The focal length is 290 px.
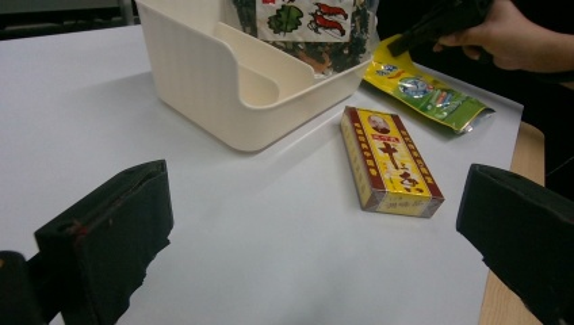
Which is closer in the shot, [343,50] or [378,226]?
[378,226]

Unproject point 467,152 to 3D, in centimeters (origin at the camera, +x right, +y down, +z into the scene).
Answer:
(20.1, -1.2, 32.5)

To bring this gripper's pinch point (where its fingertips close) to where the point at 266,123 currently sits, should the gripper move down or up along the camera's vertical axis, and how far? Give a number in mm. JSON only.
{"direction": "up", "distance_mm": 38}

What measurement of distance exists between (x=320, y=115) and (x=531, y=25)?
0.956 feet

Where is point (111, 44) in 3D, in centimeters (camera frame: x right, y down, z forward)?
(-21.7, -14.7, 36.1)

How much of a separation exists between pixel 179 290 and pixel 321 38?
0.27 m

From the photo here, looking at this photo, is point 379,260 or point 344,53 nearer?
point 379,260

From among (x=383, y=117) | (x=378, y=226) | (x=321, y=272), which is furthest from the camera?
(x=383, y=117)

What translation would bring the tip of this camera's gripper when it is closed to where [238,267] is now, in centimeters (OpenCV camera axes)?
(-3.8, 5.4, 5.9)

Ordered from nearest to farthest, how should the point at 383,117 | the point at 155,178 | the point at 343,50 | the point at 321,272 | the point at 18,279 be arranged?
the point at 18,279 < the point at 155,178 < the point at 321,272 < the point at 383,117 < the point at 343,50

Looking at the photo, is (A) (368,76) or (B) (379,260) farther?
(A) (368,76)

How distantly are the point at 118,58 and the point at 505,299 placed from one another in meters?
0.42

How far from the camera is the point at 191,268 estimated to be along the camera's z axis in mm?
166

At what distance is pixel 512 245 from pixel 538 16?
0.56 metres

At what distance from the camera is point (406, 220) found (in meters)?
0.23

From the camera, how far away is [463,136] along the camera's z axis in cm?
35.3

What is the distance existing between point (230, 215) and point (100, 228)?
0.14 metres

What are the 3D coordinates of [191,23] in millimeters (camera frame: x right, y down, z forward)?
(-92, -134, 281)

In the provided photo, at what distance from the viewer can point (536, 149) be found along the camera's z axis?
1.338 ft

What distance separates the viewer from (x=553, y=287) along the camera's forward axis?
0.193ft

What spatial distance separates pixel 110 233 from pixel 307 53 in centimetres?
29.2

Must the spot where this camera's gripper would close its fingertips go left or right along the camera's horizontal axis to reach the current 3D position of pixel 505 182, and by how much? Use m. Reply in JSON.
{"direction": "right", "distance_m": 0.044}

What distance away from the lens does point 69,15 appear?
1.72m

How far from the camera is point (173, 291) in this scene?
0.508 feet

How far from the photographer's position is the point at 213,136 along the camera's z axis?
0.855 feet

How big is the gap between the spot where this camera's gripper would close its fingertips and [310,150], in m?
0.16

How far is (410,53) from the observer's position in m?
0.57
